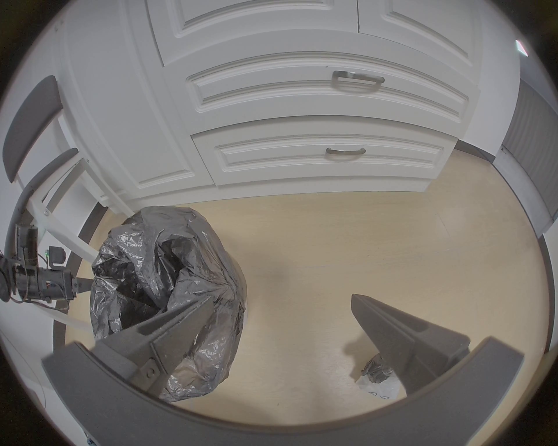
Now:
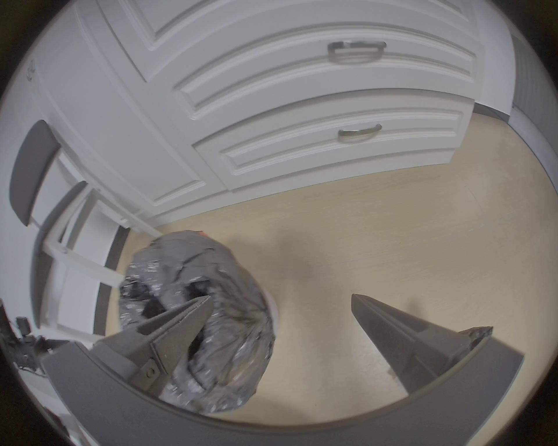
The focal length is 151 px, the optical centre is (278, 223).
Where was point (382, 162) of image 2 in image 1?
[362, 183]
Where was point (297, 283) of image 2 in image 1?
[268, 281]
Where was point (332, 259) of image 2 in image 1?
[304, 263]
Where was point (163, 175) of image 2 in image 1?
[155, 159]
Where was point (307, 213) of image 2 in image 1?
[286, 219]
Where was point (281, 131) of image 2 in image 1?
[275, 140]
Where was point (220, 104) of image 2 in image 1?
[226, 103]
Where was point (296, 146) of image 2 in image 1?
[286, 155]
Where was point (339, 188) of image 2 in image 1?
[318, 200]
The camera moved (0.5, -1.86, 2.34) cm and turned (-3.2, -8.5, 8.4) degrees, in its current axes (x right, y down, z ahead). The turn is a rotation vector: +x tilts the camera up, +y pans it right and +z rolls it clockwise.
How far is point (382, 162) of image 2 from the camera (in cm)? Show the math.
In image 1: (362, 183)
Lens distortion: too large to triangulate
Depth ≈ 37.7 cm
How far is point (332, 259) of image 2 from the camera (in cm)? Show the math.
In image 1: (304, 263)
Lens distortion: small
Corrected for the turn = (304, 263) rotated by (3.2, 8.5, -8.4) degrees = (332, 250)
Disparity in y = 250 − 259 = -9 px, too small to triangulate
Depth ≈ 34.1 cm
